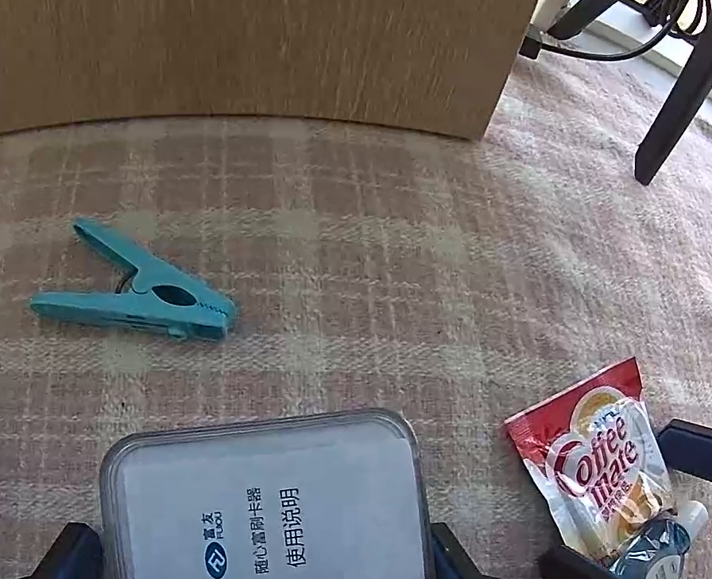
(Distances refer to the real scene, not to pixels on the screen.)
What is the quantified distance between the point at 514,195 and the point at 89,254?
12.9 cm

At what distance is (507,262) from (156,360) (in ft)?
0.332

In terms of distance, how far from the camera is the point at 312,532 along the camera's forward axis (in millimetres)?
82

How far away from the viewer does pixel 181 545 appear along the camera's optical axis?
75mm

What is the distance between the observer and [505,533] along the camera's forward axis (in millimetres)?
109

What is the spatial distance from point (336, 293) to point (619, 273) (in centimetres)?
10.3

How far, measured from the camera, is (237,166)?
0.134 m

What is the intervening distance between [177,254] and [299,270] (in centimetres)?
3.1

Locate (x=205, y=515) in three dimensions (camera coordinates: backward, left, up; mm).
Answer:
(-79, 27, -41)

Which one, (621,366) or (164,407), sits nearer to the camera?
(164,407)

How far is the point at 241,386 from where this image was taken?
10.8 centimetres

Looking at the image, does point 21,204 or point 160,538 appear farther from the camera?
point 21,204

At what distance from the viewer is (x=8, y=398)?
3.66 inches

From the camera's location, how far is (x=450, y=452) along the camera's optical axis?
0.114 metres

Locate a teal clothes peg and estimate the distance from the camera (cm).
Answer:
(136,308), 10.5 cm

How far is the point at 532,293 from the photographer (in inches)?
5.51

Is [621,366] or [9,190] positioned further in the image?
[621,366]

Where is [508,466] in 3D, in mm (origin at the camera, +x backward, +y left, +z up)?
(-116, -41, -43)

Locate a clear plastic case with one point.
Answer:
[271, 566]
